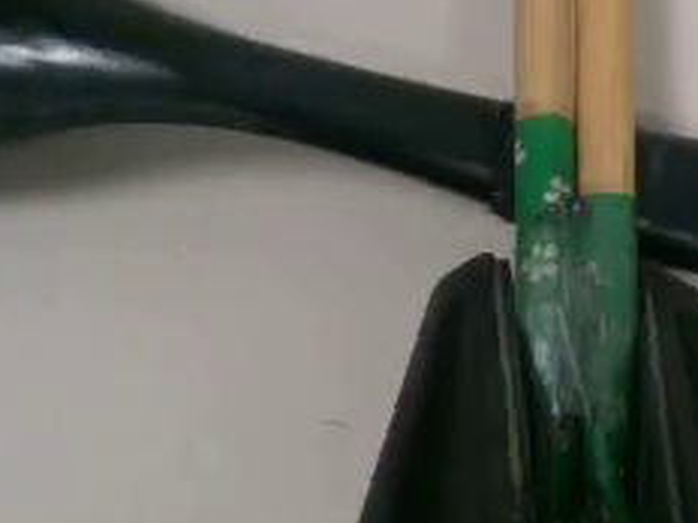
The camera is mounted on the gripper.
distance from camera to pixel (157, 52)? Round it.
~15 centimeters
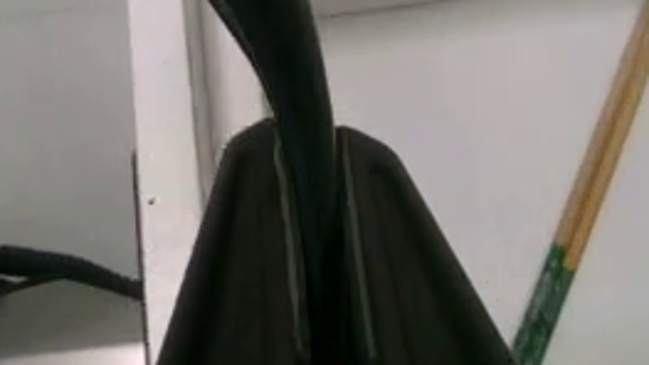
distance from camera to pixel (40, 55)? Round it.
~87 centimeters
